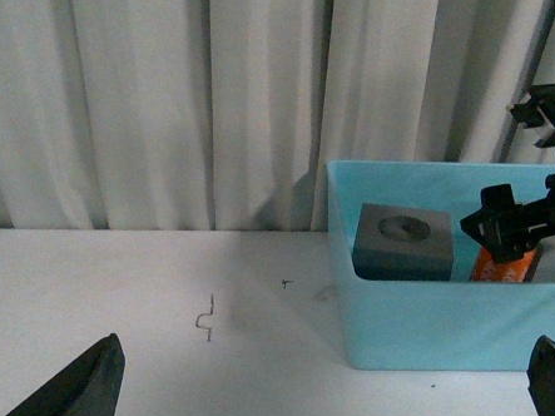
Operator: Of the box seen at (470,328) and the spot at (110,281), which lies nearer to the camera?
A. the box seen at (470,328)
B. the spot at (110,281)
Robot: A. the box seen at (470,328)
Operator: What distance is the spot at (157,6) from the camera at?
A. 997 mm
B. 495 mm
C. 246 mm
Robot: B. 495 mm
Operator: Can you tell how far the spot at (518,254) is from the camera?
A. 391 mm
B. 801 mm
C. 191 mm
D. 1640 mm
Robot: A. 391 mm
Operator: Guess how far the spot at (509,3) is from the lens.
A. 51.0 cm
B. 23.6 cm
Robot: A. 51.0 cm
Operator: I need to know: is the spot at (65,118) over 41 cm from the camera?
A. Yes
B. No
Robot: A. Yes
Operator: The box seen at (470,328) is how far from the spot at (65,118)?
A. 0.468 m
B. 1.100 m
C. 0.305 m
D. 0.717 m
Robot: A. 0.468 m
